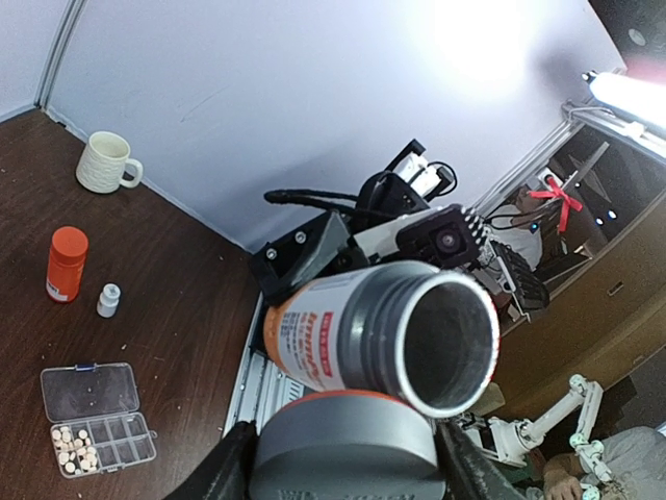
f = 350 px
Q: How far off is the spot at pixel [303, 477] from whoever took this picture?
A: 7 centimetres
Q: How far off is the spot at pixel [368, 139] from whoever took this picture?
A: 70 centimetres
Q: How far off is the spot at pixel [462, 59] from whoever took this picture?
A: 59 centimetres
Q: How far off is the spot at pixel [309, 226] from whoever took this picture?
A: 21 centimetres
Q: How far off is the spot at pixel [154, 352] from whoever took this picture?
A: 46 centimetres
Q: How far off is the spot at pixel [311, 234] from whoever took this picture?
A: 20 centimetres
